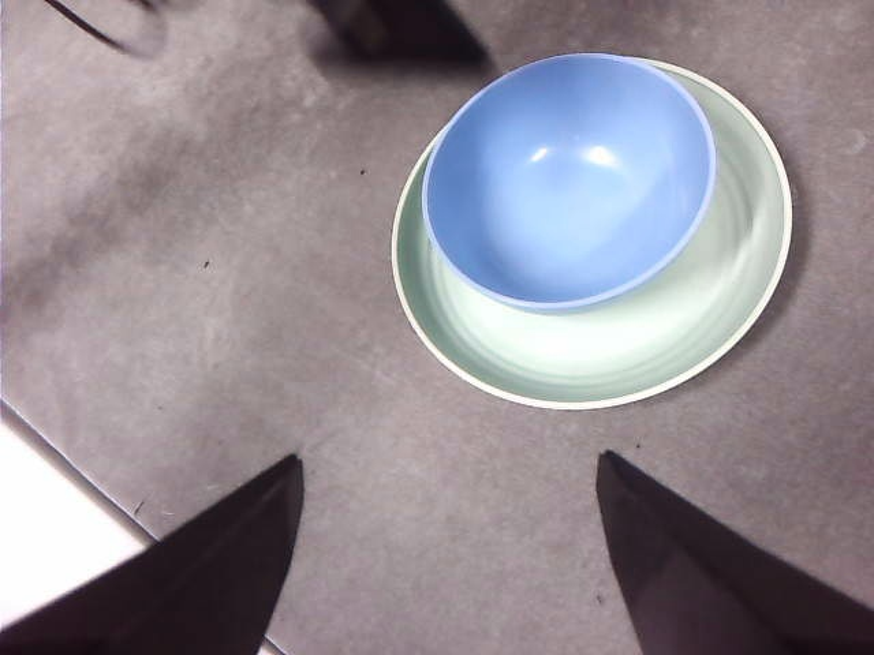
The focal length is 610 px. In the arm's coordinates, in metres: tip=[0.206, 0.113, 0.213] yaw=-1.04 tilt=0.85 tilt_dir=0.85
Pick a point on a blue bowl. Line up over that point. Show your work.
Blue bowl: pixel (570, 179)
Going straight down, the gripper lands at: (585, 549)
Error right in the picture ≈ 0.010 m, after correcting for the viewing angle (in raw pixels, the point is left of the landing spot)
Error up in the picture ≈ 0.196 m
Picture right, in the arm's axes = (cos(yaw), sin(yaw)) = (cos(-1.04), sin(-1.04)) = (0.506, -0.862)
Picture up, in the arm's axes = (-sin(yaw), cos(yaw)) = (0.862, 0.506)
Move = error right * picture right + error up * picture up = 0.010 * (0.506, -0.862) + 0.196 * (0.862, 0.506) = (0.174, 0.091) m
Goal = tip + move = (0.206, 0.113) + (0.174, 0.091) = (0.380, 0.204) m
Length of the move = sqrt(0.174^2 + 0.091^2) = 0.196 m
Lined up before moving (within 0.02 m)? 0.196 >= 0.02, so no
